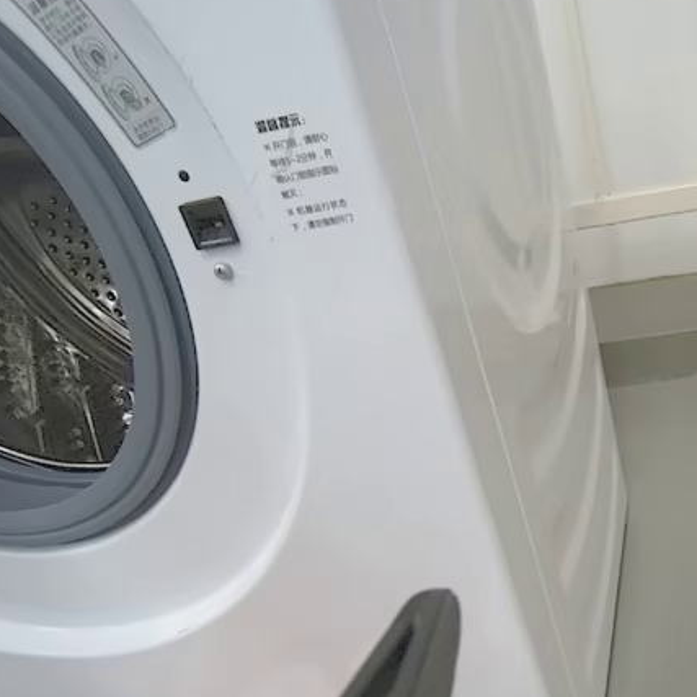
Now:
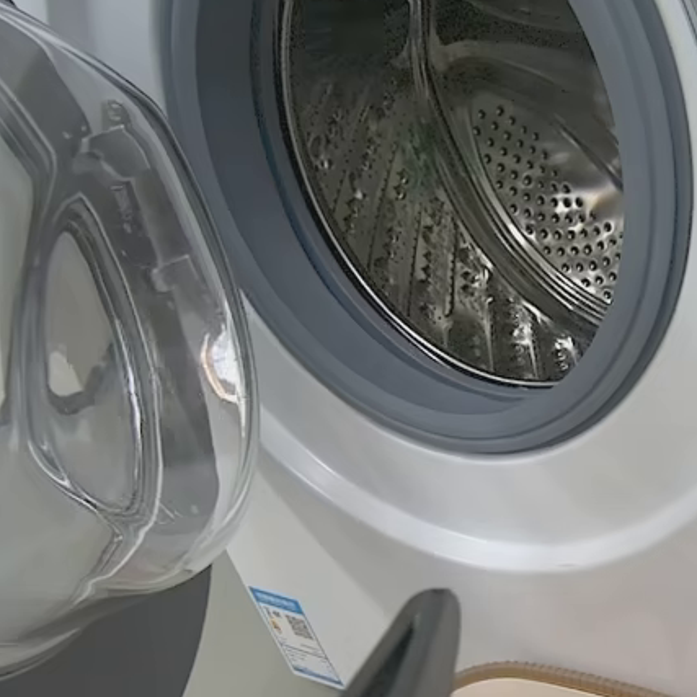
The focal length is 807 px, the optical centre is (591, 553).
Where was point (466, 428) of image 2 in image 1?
[43, 522]
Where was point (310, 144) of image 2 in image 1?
out of view
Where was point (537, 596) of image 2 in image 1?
[167, 669]
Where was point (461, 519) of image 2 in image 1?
[69, 614]
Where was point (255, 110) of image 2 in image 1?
out of view
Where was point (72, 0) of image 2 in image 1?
out of view
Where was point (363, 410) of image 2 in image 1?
out of view
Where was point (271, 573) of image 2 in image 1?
out of view
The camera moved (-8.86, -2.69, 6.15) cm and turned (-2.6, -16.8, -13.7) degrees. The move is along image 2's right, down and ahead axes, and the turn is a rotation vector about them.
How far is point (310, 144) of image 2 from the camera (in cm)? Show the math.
In image 1: out of view, so can't triangulate
Estimated depth ≈ 55.5 cm
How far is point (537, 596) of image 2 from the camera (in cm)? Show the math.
In image 1: (167, 669)
Lens distortion: small
With the camera's turn undone = (167, 669) rotated by (2.6, 16.8, 13.7) degrees = (425, 556)
Parallax in x = 425 − 537 = -112 px
Pixels from centre = 425 − 591 = -166 px
Depth = (focal length × move right − pixels from centre × move ahead) ÷ parallax = (807 × (-8.86) − (-166) × 6.15) ÷ (-112) = (-7150.02 − (-1020.9)) ÷ (-112) = -6129.12 ÷ (-112) = 54.7 cm
